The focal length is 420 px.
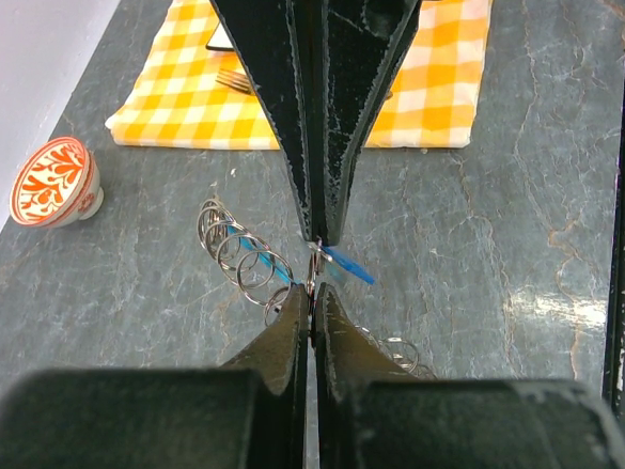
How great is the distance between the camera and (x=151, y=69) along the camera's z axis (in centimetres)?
57.8

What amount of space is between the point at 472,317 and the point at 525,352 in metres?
0.04

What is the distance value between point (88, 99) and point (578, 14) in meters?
0.62

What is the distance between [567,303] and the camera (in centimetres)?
29.0

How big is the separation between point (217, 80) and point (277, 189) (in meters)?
0.18

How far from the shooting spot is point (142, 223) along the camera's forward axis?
47.7 cm

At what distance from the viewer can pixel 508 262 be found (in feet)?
1.04

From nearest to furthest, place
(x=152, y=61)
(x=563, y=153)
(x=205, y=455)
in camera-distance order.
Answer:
1. (x=205, y=455)
2. (x=563, y=153)
3. (x=152, y=61)

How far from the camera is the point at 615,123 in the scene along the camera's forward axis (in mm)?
325

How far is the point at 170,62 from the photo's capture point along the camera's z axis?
0.57m

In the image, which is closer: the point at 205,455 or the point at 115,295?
the point at 205,455

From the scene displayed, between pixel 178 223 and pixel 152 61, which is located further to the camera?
pixel 152 61

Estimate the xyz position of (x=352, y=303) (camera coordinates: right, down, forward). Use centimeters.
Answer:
(3.3, 5.8, 34.9)

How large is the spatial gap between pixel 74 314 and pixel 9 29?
0.42m

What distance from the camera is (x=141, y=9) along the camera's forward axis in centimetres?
65.9

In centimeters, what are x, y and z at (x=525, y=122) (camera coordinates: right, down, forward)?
(18.1, -9.5, 35.3)

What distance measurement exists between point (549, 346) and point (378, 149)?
8.63 inches

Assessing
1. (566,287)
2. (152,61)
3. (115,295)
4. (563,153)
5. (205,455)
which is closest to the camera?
(205,455)

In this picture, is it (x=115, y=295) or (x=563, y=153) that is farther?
(x=115, y=295)

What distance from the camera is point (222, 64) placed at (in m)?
0.52

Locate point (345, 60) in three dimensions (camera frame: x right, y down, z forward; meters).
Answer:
(0.007, -0.037, 0.089)

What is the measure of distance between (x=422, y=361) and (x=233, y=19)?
284 mm

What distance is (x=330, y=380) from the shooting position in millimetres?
74
